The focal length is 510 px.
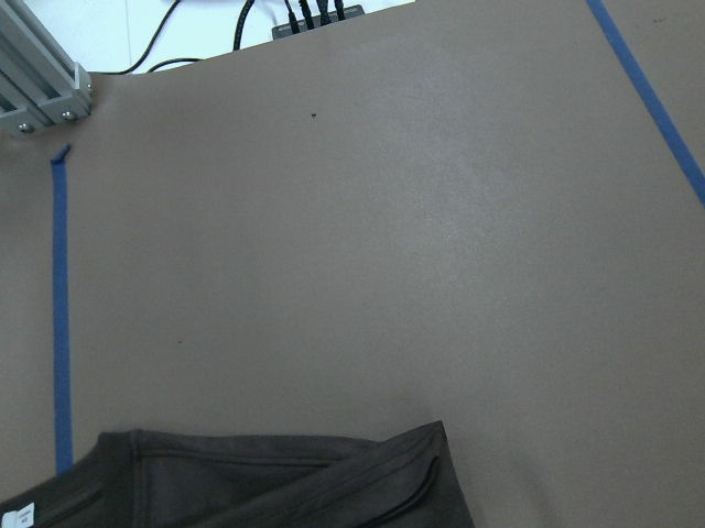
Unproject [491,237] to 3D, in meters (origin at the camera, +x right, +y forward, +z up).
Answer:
(0.084, 0.309, 0.015)

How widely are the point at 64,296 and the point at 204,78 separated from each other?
0.609 ft

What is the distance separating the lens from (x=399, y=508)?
0.257 m

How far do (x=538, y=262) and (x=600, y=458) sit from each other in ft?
0.358

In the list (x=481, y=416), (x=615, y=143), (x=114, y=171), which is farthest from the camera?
(x=114, y=171)

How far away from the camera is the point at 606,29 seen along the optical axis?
0.359 metres

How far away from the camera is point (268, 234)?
327 mm

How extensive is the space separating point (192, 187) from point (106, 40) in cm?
33.5

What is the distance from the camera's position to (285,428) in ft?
0.921

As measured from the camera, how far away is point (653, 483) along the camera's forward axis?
25.0 cm

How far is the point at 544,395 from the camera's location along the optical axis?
0.890 feet

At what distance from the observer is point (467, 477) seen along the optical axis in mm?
261

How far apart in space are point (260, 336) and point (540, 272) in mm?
169

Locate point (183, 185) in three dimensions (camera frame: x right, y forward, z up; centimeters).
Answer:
(-11.7, 34.9, 5.3)

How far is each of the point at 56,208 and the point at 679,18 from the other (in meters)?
0.455

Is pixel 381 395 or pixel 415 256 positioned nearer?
pixel 381 395

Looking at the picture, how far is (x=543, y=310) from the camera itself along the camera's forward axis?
289 millimetres

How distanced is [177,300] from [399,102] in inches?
7.84

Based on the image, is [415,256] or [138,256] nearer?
[415,256]

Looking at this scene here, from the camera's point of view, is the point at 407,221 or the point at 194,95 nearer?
the point at 407,221

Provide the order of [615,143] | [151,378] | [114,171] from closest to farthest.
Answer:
[151,378] → [615,143] → [114,171]

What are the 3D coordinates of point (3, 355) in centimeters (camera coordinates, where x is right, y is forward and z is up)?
(-21.8, 31.6, -5.8)

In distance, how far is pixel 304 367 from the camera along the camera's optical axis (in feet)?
0.958
